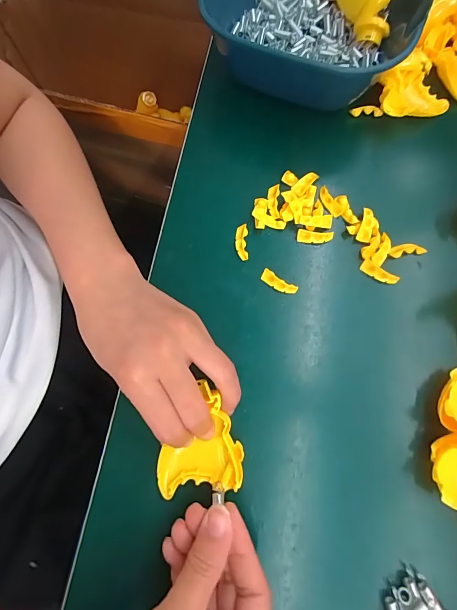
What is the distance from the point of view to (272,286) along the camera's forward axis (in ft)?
0.877

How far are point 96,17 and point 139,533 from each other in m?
0.844

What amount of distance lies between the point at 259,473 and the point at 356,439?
70 millimetres

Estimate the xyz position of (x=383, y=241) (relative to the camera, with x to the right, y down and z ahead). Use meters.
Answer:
(0.126, -0.055, 0.271)

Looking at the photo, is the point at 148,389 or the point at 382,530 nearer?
the point at 148,389

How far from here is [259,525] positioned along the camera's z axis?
24.2 centimetres

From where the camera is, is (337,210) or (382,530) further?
(337,210)

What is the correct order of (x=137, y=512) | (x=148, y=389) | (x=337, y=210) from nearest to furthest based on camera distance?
(x=148, y=389)
(x=137, y=512)
(x=337, y=210)

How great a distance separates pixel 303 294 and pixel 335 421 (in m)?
0.091

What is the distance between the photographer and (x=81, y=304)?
0.237 meters

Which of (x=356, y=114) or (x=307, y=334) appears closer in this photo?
(x=307, y=334)

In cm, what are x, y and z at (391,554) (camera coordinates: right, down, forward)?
(10.3, 15.2, 24.3)

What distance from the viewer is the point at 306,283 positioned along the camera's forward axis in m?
0.269

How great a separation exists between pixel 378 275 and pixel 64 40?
838 mm

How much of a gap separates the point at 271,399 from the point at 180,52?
74.9cm

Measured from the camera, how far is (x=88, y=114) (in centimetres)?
34.8

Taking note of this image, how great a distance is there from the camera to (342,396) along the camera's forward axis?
256mm

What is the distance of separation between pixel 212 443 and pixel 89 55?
0.856m

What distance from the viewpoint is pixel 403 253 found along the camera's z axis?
269 mm

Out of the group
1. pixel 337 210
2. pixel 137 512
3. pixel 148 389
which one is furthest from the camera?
pixel 337 210

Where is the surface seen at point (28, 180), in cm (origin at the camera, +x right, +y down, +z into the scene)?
(-17.6, -11.2, 27.9)

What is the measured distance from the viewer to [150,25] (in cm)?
60.0

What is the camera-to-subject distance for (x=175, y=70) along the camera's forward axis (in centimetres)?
70.5
